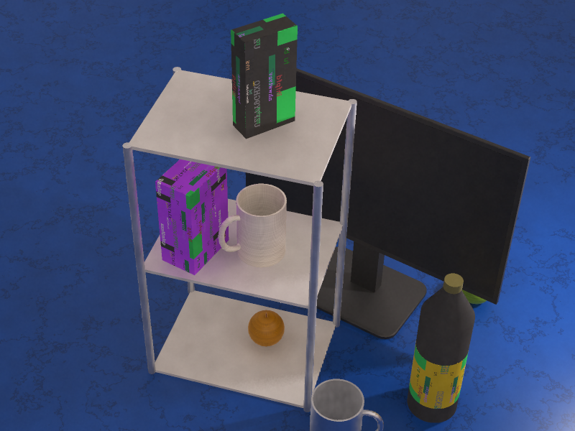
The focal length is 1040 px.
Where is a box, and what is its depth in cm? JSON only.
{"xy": [191, 213], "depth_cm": 160.6}
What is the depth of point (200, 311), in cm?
198.6
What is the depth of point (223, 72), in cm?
258.6
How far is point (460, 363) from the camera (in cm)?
171.6
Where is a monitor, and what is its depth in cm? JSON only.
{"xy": [410, 209], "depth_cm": 182.4}
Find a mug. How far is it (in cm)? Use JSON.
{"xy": [259, 230], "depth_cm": 165.8}
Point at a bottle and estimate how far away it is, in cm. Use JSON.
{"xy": [440, 352], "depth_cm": 168.5}
